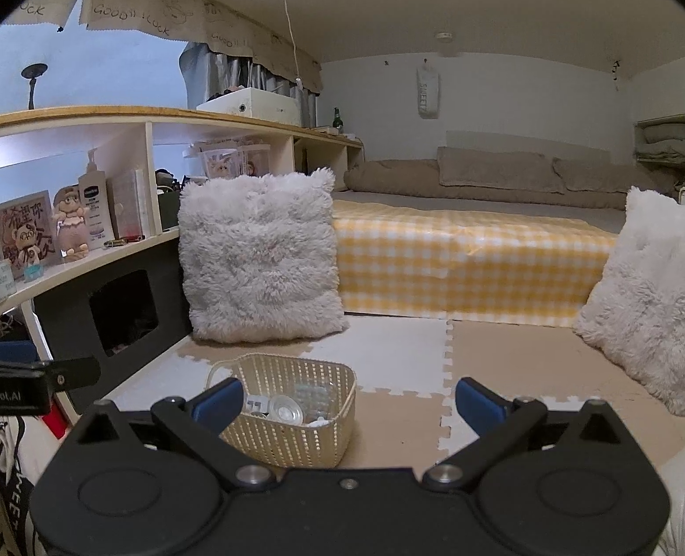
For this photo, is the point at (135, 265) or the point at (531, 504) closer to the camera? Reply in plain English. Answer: That would be the point at (531, 504).
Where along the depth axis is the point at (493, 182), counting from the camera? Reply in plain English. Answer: 161.8 cm or so.
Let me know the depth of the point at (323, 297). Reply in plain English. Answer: 71.3 cm from the camera.
